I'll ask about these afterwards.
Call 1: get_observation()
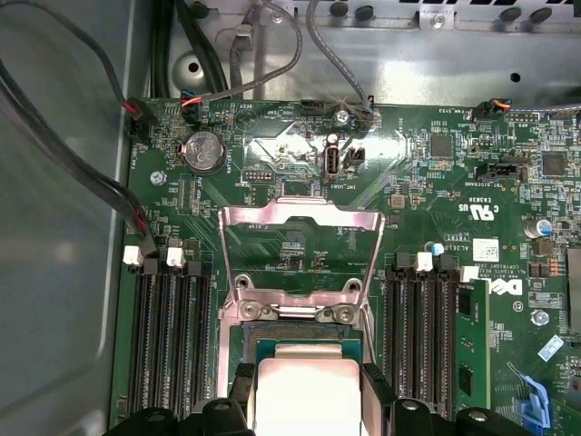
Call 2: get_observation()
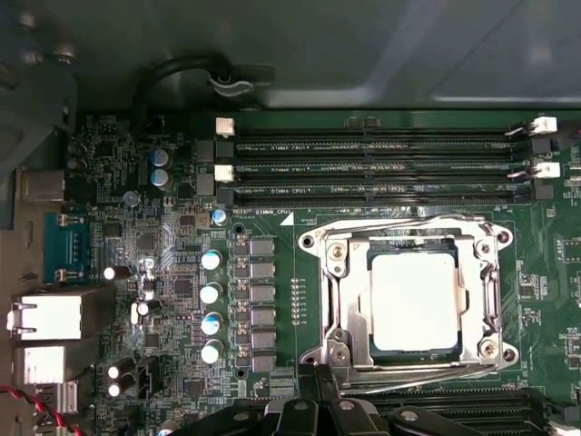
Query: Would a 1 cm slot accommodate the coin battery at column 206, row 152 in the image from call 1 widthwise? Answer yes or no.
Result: no
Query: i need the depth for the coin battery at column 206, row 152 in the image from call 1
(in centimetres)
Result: 18.1 cm
